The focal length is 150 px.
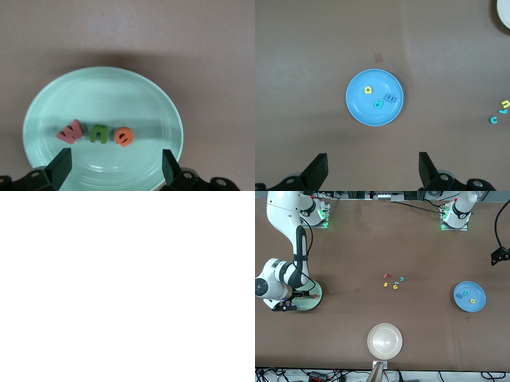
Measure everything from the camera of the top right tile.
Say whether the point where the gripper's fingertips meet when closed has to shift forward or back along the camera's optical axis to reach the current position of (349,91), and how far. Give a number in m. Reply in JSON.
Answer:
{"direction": "forward", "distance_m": 0.372}

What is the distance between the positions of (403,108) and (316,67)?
1.130 ft

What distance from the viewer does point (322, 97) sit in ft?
1.837

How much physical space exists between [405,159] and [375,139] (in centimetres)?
13.6

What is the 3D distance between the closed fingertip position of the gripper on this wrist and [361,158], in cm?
45.0

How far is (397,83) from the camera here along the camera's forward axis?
0.528 meters

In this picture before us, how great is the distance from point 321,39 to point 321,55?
5.8cm

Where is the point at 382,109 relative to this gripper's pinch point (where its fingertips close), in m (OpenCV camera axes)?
(0.007, -0.019, 0.388)

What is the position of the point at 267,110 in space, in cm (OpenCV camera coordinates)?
(-43.5, 5.1, 57.1)

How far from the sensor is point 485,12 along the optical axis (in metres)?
0.514

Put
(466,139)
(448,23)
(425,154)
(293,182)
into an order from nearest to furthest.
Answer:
(293,182) < (425,154) < (448,23) < (466,139)

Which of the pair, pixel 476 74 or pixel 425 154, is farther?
pixel 476 74

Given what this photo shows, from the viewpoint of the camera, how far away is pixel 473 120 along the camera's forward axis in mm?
548

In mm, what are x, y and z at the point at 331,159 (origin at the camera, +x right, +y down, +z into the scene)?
(-197, 237, 581)

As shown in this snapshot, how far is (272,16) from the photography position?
1.767ft

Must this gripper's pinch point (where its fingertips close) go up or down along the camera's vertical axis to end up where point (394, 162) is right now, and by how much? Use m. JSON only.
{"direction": "down", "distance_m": 0.183}

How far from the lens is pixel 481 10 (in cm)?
51.4

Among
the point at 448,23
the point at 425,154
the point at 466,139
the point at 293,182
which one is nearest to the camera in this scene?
the point at 293,182

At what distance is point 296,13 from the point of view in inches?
21.04

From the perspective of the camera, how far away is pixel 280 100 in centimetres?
56.6

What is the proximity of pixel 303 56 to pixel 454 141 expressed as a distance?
0.627 metres

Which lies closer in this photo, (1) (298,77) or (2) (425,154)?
(2) (425,154)

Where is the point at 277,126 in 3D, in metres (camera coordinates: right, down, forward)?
(-0.398, 0.111, 0.576)

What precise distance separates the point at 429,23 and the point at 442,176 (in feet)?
1.742

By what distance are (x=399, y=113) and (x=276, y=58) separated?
0.485 metres

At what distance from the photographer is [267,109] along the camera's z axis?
57.1cm

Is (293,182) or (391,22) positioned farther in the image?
(391,22)
